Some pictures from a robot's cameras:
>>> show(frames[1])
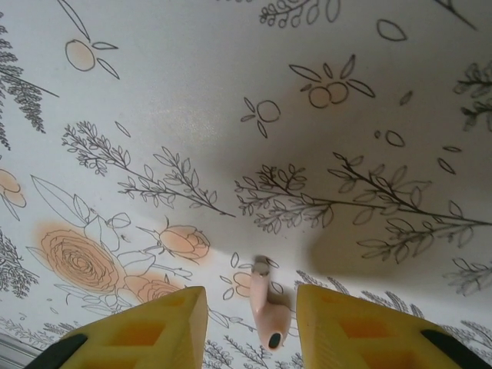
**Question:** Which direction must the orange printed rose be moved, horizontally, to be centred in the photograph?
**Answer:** right

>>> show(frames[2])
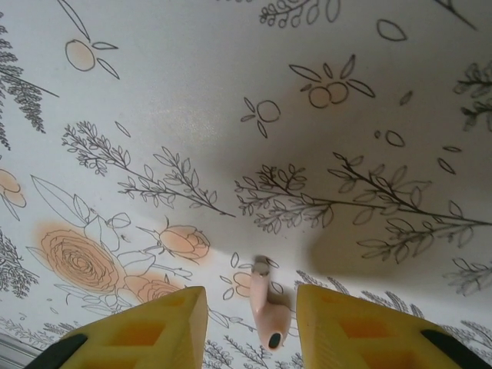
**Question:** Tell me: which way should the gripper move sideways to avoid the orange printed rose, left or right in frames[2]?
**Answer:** right

